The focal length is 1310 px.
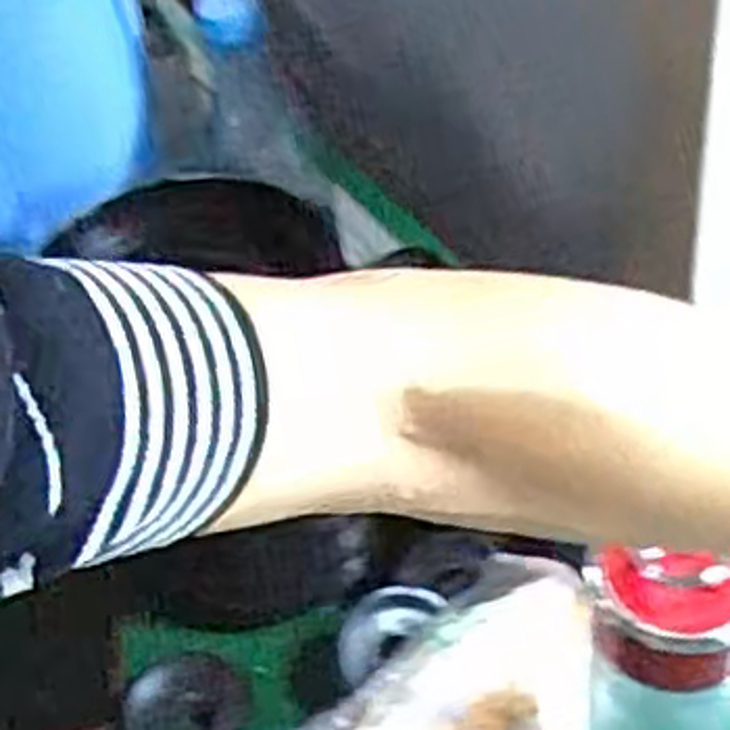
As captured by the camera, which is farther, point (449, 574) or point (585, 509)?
point (449, 574)

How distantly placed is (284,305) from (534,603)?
0.312 metres

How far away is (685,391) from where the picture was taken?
336mm

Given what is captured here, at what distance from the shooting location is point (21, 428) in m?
0.258

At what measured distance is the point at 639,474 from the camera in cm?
33.1

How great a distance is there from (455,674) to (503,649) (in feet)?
0.081

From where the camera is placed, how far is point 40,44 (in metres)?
0.633

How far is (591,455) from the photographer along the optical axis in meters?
0.328

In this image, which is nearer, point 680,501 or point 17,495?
point 17,495

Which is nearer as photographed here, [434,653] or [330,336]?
[330,336]

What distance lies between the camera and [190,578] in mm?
659

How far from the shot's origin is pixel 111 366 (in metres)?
0.275

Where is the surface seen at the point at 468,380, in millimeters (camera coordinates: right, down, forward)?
(25, 4, 314)

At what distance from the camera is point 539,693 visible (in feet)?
1.888

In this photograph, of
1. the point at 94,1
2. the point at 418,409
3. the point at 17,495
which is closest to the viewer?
the point at 17,495

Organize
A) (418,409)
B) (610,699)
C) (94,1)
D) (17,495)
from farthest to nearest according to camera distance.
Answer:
(94,1) > (610,699) > (418,409) > (17,495)

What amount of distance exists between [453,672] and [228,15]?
0.329 m

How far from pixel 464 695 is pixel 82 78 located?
1.115 ft

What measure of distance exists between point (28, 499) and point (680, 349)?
169 millimetres

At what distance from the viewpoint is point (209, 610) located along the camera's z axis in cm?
66.5

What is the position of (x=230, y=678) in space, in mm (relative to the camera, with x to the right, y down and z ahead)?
(-65, 153, 642)

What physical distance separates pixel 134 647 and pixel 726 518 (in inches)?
15.62

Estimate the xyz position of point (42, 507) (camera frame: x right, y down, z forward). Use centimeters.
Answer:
(-6.2, 2.8, 26.2)
